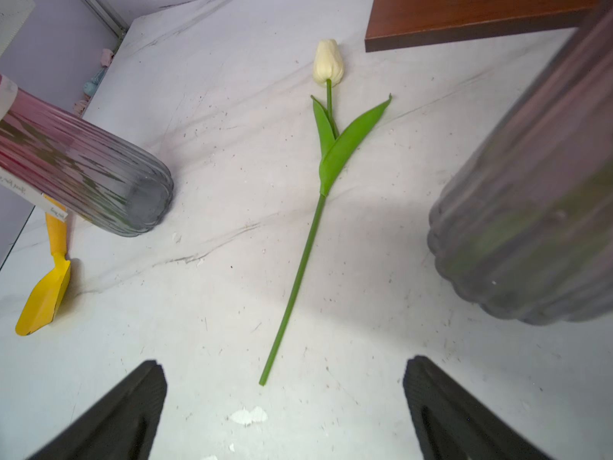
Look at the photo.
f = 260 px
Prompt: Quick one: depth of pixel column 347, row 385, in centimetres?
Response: 20.1 centimetres.

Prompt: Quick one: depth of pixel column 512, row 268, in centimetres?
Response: 12.6 centimetres.

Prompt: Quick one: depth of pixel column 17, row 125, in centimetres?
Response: 18.3 centimetres.

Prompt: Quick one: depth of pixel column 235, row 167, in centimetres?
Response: 30.2 centimetres.

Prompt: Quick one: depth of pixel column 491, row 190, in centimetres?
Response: 12.3 centimetres.

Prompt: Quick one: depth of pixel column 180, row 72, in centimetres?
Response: 40.4 centimetres.

